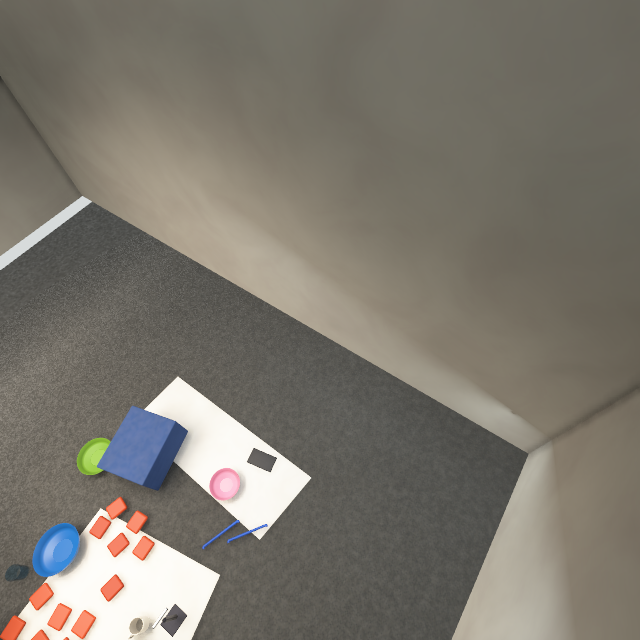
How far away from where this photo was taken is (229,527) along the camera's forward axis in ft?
8.756

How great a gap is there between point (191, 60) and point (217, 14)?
8.92 inches

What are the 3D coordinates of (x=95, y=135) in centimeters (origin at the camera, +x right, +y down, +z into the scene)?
(-115.1, -94.6, 208.7)

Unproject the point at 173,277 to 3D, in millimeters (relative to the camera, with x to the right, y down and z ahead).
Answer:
(-1368, -397, 3800)

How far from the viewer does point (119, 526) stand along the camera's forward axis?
2707mm

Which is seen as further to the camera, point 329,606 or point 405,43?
point 329,606

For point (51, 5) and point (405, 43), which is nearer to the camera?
point (405, 43)

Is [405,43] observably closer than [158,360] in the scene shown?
Yes

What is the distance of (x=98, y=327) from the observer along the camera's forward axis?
3543mm

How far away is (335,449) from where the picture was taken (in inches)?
115.17

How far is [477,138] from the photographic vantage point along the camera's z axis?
3.063 feet

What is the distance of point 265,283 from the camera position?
221.4 cm

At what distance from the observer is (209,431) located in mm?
3020

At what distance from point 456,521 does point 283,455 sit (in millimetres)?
1231

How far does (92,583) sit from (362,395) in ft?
6.989

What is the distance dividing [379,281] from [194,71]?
0.949 meters

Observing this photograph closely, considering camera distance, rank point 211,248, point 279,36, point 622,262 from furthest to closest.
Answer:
point 211,248 > point 279,36 > point 622,262

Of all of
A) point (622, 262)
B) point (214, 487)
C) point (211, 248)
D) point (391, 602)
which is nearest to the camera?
point (622, 262)

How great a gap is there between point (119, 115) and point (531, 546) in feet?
7.614

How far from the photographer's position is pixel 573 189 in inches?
35.15

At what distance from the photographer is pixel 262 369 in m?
3.275

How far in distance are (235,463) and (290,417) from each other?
50.4 centimetres

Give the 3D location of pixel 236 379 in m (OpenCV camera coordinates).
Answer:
(-0.664, 0.473, 3.238)
